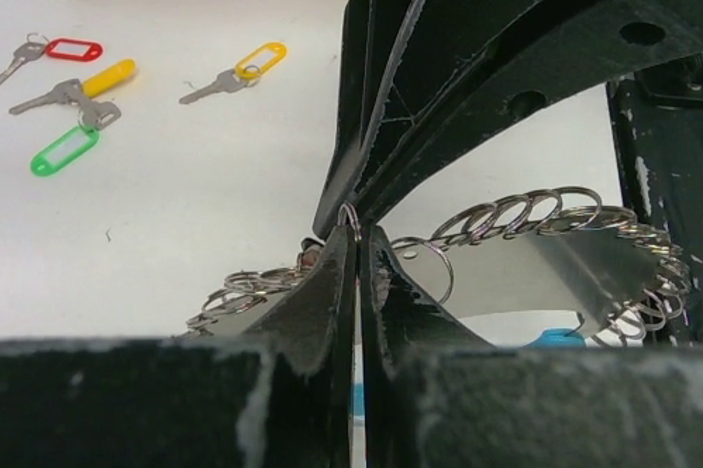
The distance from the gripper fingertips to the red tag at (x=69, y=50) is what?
15.7 in
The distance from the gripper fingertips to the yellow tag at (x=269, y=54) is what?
12.3 in
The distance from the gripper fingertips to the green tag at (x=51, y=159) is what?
11.9 in
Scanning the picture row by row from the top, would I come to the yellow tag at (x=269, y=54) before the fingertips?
yes
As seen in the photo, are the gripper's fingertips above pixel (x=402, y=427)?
yes
